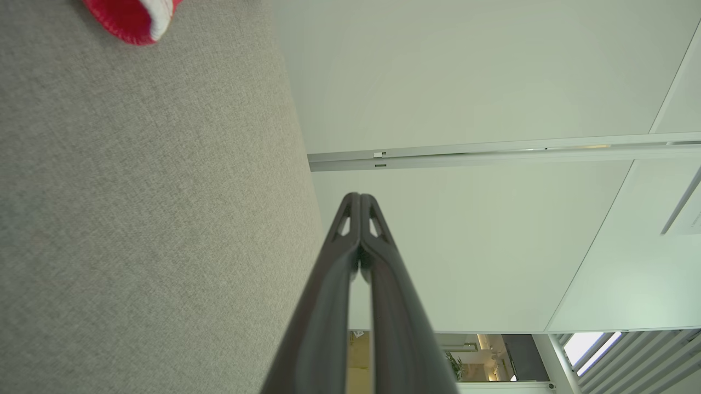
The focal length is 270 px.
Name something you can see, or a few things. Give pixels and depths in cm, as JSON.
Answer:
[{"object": "garment", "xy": [128, 18], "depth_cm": 12.0}, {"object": "rail", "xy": [493, 153], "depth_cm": 70.9}]

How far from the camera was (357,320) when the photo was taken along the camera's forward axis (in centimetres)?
116.9

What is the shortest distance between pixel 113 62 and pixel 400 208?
0.781 metres

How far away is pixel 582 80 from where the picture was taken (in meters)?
0.557

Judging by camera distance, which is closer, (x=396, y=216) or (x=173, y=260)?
(x=173, y=260)

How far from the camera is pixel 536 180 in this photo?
2.395 feet

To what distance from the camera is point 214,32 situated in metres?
0.186

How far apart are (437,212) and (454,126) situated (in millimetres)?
281

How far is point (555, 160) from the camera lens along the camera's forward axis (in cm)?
68.0

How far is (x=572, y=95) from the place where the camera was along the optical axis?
1.903 ft

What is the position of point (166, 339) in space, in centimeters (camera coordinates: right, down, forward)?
(-10.2, 8.3, 14.3)

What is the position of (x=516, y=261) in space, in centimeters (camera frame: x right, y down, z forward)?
(56.3, 24.2, 89.2)

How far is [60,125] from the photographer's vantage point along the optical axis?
96mm

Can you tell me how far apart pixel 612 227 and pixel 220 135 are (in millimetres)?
1077

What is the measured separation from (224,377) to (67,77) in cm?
20.7

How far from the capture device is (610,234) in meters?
0.789

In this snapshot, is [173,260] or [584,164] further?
[584,164]

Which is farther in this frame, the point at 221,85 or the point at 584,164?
the point at 584,164
